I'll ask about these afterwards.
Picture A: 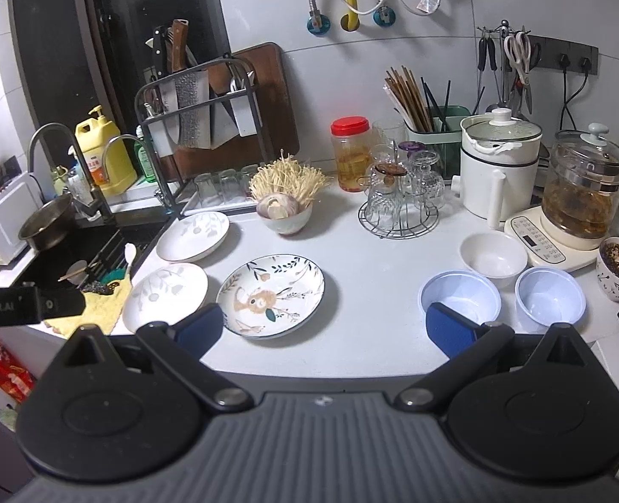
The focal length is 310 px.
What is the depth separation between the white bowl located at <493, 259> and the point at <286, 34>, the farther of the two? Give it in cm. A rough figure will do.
14 cm
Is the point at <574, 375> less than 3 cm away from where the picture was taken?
nope
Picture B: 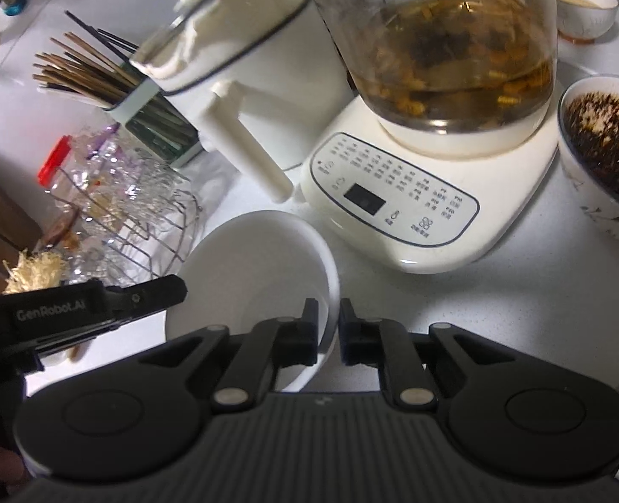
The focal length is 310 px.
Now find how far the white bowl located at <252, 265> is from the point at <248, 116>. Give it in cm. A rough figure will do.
13 cm
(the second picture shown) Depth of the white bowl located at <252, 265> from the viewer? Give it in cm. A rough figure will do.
19 cm
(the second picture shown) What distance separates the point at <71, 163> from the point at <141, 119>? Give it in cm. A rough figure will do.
15 cm
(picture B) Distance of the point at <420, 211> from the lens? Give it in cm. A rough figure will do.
19 cm
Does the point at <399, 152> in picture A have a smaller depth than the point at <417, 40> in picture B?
nope
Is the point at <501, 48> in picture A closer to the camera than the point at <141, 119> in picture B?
nope
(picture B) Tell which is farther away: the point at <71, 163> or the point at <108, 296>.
the point at <71, 163>
